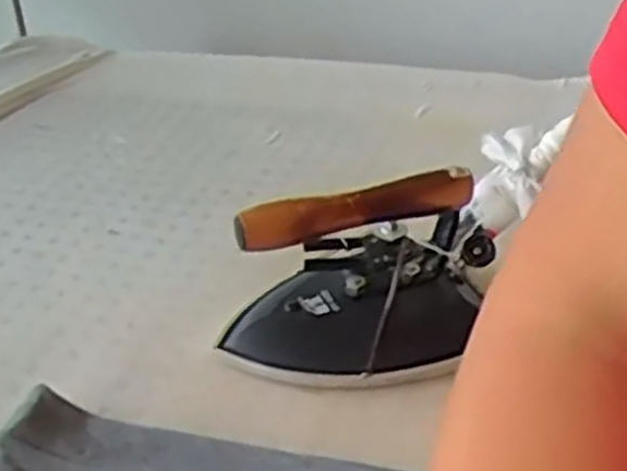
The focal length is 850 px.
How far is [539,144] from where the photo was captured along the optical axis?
0.64m

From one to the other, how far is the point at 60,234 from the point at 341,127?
0.34m

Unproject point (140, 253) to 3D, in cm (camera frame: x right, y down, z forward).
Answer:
(-15.6, 1.6, 76.5)

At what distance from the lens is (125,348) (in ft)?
2.12

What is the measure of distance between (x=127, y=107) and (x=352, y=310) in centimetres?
52.7

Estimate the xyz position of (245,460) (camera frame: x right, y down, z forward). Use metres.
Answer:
(-0.043, 0.142, 0.534)

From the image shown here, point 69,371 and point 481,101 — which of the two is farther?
point 481,101

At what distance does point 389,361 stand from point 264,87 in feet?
1.79

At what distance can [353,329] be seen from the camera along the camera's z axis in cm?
61.4

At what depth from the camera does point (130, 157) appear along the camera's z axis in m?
0.91

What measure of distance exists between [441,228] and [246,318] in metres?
0.16

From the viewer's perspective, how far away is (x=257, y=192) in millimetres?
831

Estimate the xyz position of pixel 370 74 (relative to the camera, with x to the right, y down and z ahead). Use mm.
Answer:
(70, -199, 1071)

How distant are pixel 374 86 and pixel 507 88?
5.97 inches

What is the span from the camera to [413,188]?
60.9 centimetres

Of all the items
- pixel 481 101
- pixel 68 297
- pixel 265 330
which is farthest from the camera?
pixel 481 101

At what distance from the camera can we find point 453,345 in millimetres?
607

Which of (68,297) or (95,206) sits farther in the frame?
(95,206)

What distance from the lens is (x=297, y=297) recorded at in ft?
2.07

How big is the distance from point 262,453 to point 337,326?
0.384 ft

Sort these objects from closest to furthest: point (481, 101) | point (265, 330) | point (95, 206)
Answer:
point (265, 330) < point (95, 206) < point (481, 101)

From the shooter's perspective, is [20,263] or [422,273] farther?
[20,263]

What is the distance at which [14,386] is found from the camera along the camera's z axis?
23.84 inches
